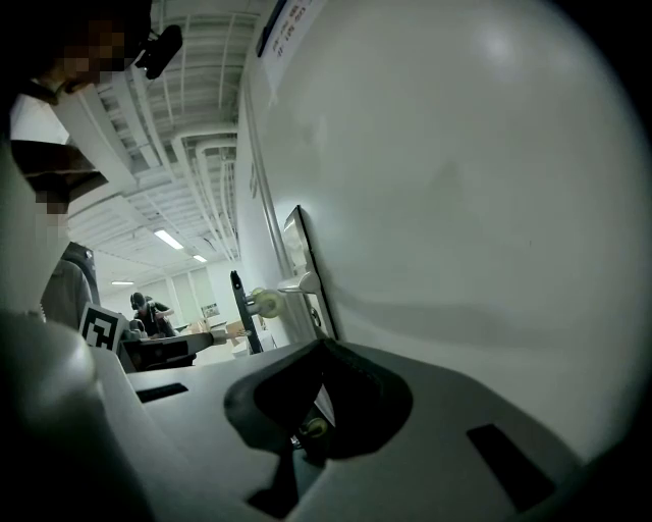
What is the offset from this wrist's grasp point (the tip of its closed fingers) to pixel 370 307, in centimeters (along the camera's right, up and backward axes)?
(5.8, 0.3, -6.6)

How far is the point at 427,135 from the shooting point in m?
0.074

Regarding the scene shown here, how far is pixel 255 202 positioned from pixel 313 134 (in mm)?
556

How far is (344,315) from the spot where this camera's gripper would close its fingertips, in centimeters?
12.4

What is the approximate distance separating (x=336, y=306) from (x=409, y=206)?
0.583ft

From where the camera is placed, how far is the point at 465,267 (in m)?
0.082

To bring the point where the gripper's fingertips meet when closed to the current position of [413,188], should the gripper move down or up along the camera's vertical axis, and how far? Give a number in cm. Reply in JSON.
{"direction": "up", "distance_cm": 10.9}

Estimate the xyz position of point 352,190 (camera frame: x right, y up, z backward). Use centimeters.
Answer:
(2.7, 7.6, -14.6)

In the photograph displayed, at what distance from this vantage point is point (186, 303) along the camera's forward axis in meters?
3.731

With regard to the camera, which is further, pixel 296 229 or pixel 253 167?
pixel 253 167

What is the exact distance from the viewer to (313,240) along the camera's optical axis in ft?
0.796

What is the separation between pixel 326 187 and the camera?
0.178 metres

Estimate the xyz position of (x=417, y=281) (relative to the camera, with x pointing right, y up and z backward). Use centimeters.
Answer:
(7.5, -1.4, -11.6)

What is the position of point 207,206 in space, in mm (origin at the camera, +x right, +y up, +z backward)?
(-1494, 729, -1582)

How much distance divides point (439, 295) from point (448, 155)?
0.098 metres

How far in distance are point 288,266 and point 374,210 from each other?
0.947 ft

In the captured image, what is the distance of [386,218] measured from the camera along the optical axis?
4.90 inches

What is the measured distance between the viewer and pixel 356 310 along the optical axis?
19.7 cm

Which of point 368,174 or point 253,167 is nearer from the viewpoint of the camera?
point 368,174

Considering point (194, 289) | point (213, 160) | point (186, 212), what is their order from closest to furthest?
1. point (213, 160)
2. point (186, 212)
3. point (194, 289)

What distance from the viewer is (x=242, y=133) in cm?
60.9

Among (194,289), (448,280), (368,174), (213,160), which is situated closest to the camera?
(448,280)

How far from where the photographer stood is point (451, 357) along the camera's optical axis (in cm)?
9.7

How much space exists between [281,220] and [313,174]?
170 mm

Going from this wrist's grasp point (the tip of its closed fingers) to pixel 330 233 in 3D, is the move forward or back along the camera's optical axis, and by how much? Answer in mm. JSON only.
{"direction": "forward", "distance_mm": 93}

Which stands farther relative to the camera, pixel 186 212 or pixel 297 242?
pixel 186 212

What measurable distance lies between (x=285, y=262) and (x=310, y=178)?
248 millimetres
